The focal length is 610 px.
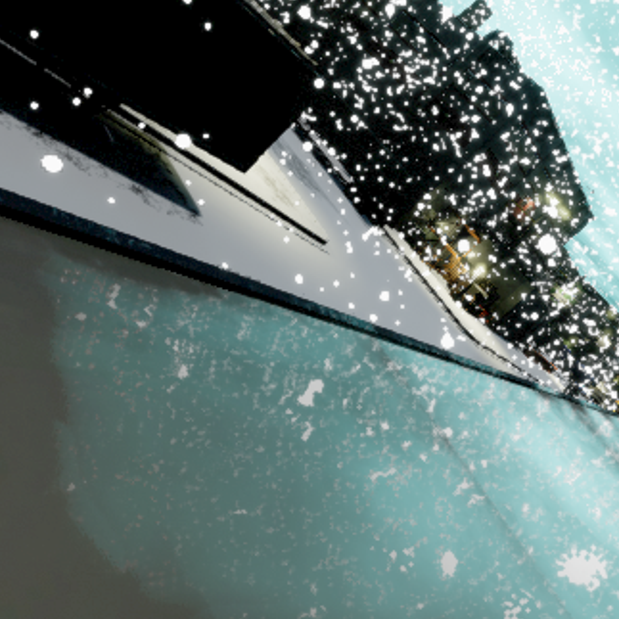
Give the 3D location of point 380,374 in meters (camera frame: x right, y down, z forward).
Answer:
(0.25, 0.22, 2.09)

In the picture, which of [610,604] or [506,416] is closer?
[610,604]

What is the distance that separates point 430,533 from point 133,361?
826 millimetres

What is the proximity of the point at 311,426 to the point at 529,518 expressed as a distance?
1.08 meters

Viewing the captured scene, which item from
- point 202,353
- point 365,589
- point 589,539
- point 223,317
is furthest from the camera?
point 589,539

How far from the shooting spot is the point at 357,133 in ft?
130

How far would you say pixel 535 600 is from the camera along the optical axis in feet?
5.46

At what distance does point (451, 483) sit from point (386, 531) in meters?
0.52

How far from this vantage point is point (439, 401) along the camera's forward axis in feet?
7.69

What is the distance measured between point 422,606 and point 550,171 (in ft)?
180

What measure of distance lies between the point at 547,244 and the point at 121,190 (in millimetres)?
9950

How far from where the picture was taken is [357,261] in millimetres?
25689

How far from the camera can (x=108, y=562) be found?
0.88 meters

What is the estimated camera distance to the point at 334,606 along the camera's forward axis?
1102 mm

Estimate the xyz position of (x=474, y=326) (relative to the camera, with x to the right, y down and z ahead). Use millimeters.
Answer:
(11174, 1145, 40023)

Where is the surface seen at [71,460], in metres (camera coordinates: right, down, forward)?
(-0.32, 0.21, 0.96)

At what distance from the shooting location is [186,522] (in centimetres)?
102

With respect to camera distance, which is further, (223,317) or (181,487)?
(223,317)

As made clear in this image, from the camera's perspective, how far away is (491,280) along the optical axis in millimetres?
48419

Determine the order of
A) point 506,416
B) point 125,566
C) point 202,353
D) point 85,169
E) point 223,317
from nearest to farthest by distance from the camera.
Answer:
point 125,566
point 202,353
point 223,317
point 506,416
point 85,169

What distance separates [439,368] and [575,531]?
861 millimetres

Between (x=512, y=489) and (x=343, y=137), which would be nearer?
(x=512, y=489)

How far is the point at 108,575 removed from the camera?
34.0 inches
